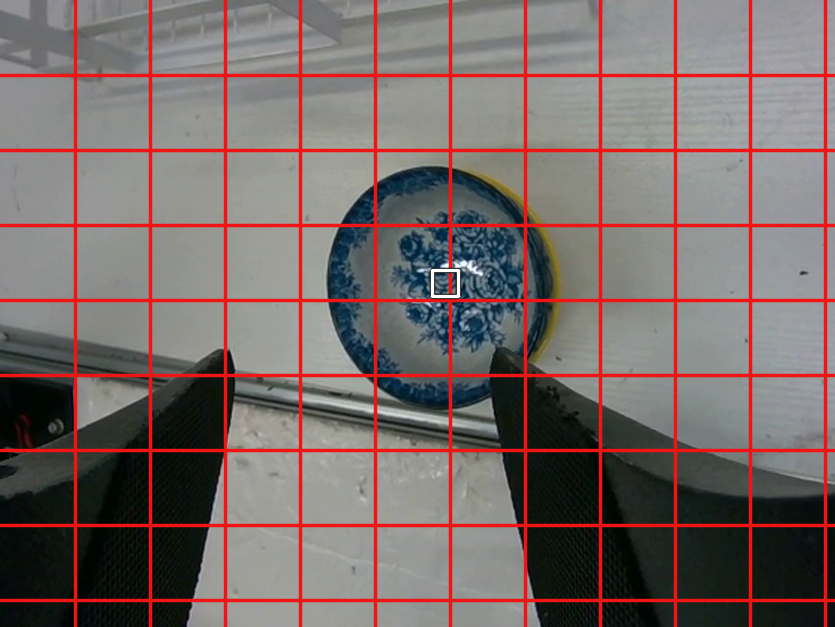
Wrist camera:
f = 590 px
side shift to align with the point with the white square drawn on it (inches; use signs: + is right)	1.7
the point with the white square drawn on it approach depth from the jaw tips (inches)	4.9
